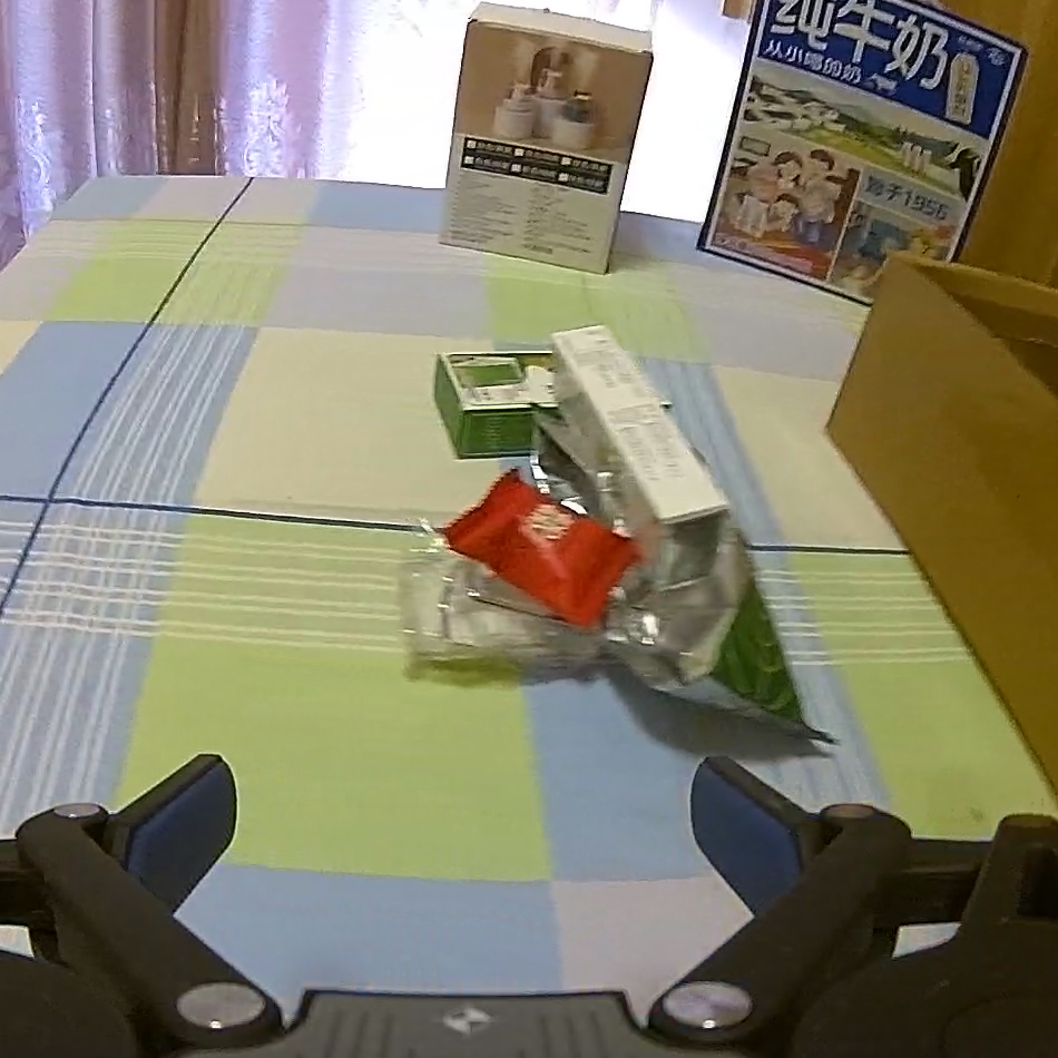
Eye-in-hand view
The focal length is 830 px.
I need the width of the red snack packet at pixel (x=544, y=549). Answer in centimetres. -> about 3.6 centimetres
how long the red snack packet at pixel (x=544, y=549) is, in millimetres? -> about 62 millimetres
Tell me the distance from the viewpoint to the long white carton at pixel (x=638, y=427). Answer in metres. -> about 0.309 metres
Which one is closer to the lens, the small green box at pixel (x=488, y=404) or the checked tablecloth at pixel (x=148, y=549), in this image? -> the checked tablecloth
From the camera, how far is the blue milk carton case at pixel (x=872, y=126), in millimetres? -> about 536 millimetres
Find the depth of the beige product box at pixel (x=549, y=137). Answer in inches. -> about 20.7 inches
